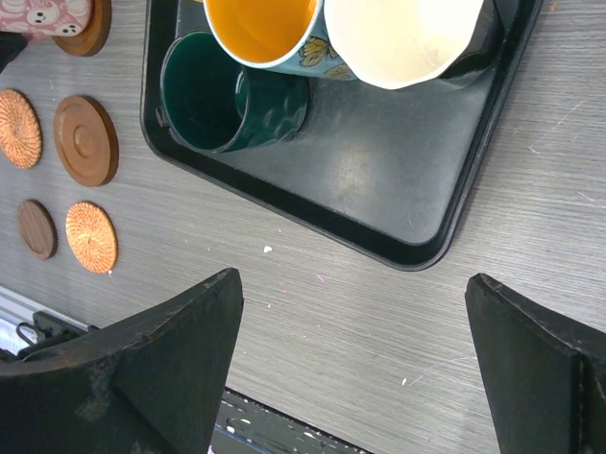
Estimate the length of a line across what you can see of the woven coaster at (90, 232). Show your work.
Actual span: about 9.9 cm
Edge pixels: (75, 203), (108, 270)
Span in pixels = sqrt((108 - 75)^2 + (270 - 203)^2) = 75 px
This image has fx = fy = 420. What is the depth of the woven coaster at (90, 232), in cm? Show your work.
Distance = focal length * actual span / span in pixels = 420 * 9.9 / 75 = 55.4 cm
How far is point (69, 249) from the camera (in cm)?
58.5
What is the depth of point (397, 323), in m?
0.376
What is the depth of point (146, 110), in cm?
42.4
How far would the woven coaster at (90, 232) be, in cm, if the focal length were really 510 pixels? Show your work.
Distance = focal length * actual span / span in pixels = 510 * 9.9 / 75 = 67.3 cm
